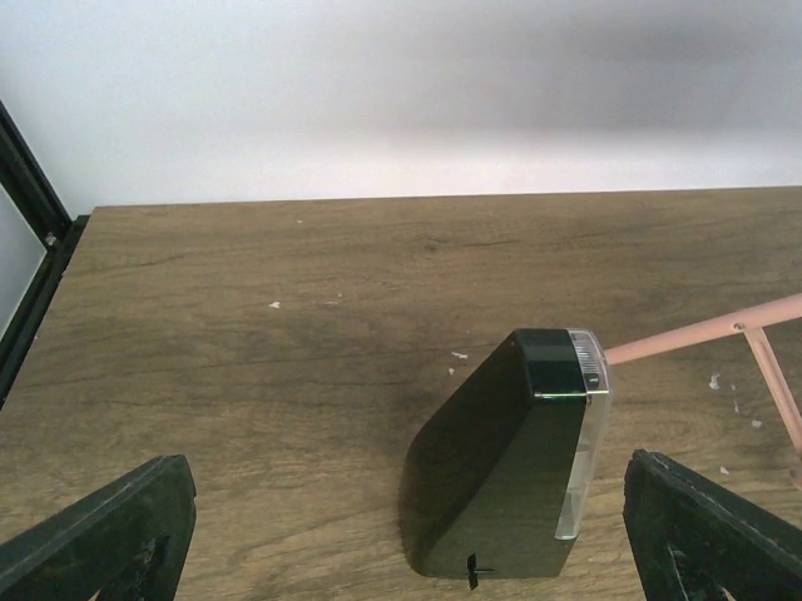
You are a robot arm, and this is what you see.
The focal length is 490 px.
Prompt: How much distance separates the camera from the metronome at (496, 478)?
Response: 9.3 in

Prompt: Follow the gripper's pointing line: does it get within 2 in of the metronome at (496, 478)? Answer yes or no.
Response: no

